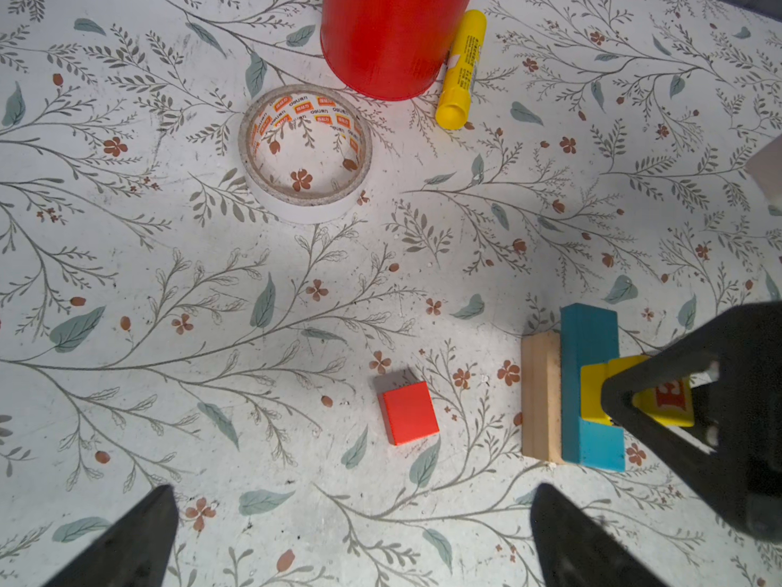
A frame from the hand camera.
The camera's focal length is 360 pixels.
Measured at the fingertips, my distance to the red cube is 132 mm.
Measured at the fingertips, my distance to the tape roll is 249 mm.
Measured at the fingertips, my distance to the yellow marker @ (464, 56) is 316 mm.
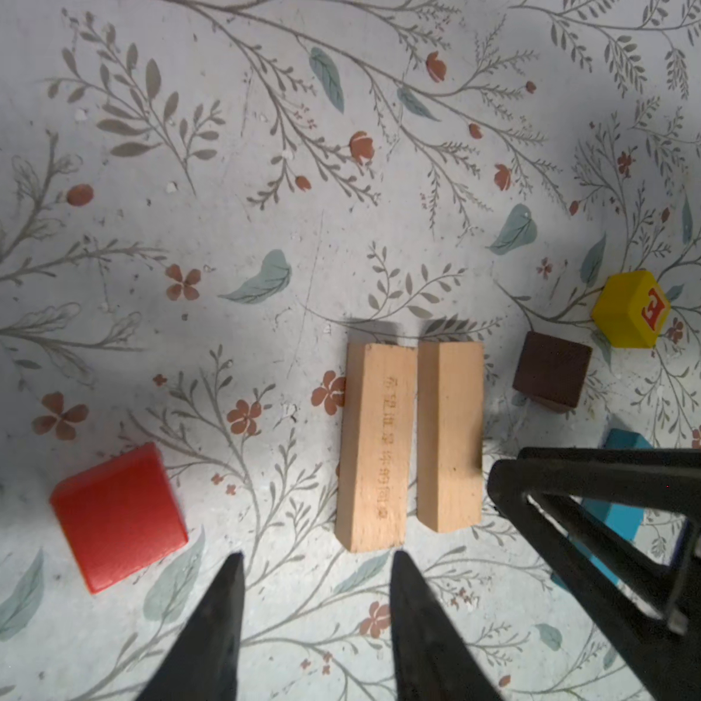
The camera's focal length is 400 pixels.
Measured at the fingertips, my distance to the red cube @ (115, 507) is 63 mm.
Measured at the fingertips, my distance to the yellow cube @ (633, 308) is 210 mm.
